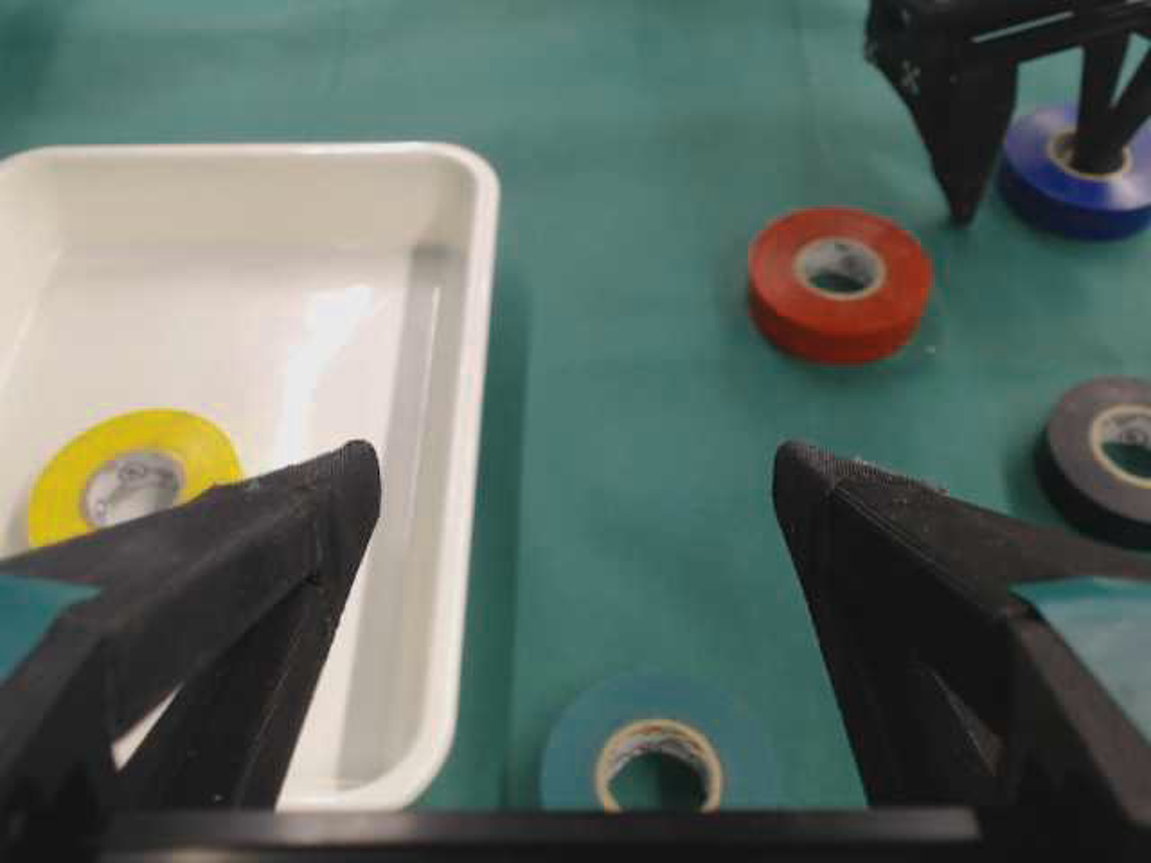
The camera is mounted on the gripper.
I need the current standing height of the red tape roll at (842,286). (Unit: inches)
0.8 inches

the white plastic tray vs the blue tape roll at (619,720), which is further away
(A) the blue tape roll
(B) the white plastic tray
(B) the white plastic tray

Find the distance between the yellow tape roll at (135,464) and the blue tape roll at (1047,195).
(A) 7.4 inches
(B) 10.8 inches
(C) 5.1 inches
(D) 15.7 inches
(D) 15.7 inches

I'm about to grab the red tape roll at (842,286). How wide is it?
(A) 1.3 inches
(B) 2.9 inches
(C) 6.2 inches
(B) 2.9 inches

